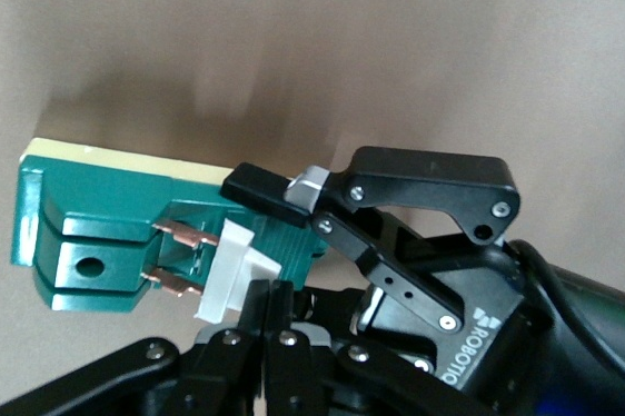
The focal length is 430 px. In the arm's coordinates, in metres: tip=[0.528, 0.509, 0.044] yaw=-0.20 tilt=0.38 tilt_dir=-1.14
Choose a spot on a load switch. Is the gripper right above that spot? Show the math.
Load switch: pixel (155, 228)
Going straight down, the gripper lands at: (255, 243)
Gap right in the picture ≈ -0.037 m
Gap up in the picture ≈ 0.041 m
Picture right, in the arm's axes = (cos(yaw), sin(yaw)) = (cos(-0.20), sin(-0.20)) = (0.980, -0.199)
Picture up, in the arm's axes = (-sin(yaw), cos(yaw)) = (0.199, 0.980)
Move = gap right * picture right + gap up * picture up = -0.037 * (0.980, -0.199) + 0.041 * (0.199, 0.980) = (-0.028, 0.048) m
New position = tip + move = (0.528, 0.509) + (-0.028, 0.048) = (0.500, 0.557) m
Distance to move = sqrt((-0.028)^2 + 0.048^2) = 0.056 m
Lined up (within 0.02 m)? 0.056 >= 0.02, so no
